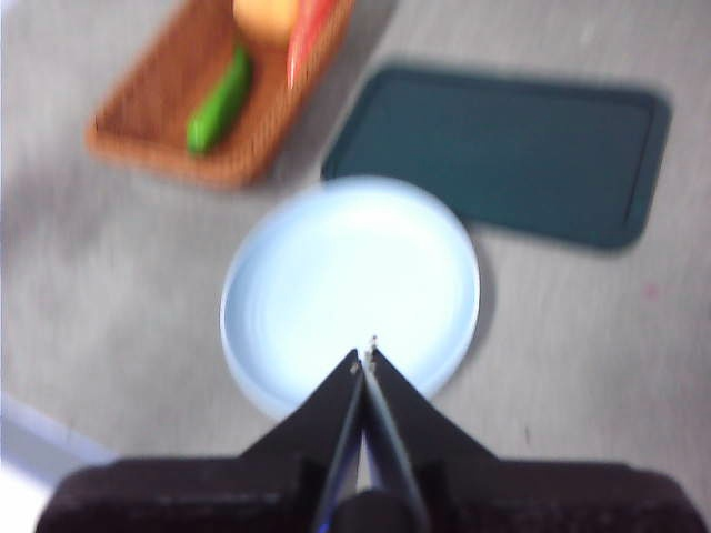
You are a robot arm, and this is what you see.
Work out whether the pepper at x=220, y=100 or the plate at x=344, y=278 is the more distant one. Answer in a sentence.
Between the pepper at x=220, y=100 and the plate at x=344, y=278, the one lying at greater depth is the pepper.
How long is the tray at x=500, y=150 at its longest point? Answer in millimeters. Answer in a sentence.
A ruler laid along the tray at x=500, y=150 would read about 267 mm.
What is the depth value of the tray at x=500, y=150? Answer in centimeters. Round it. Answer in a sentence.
The distance between the lens and the tray at x=500, y=150 is 43 cm.
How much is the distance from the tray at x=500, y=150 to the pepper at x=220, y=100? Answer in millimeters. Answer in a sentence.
The distance of the tray at x=500, y=150 from the pepper at x=220, y=100 is about 267 mm.
